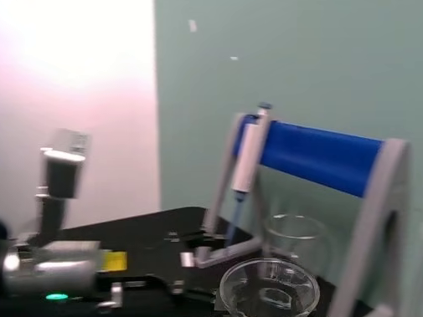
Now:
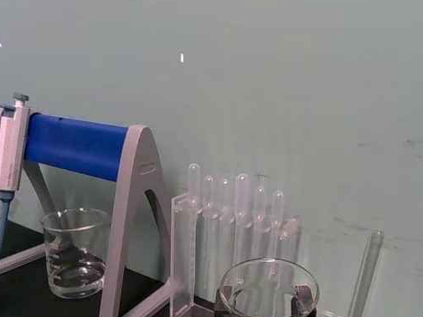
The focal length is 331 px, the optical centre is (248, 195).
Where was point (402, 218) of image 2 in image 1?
out of view
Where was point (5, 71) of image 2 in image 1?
[236, 82]
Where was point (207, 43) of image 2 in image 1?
out of view
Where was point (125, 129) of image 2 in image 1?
[378, 142]
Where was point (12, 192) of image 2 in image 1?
[245, 194]
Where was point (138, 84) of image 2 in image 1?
[380, 93]
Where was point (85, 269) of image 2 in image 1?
hidden
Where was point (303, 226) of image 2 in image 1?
out of view
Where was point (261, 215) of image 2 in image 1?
out of view
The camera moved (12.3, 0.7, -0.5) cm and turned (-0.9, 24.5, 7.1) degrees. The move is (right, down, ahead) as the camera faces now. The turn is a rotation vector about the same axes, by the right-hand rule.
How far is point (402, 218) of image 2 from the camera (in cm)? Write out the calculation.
In image 1: out of view, so can't triangulate
Estimated depth ≈ 36.0 cm
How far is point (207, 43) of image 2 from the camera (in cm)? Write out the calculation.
In image 1: out of view, so can't triangulate
Estimated depth ≈ 41.7 cm
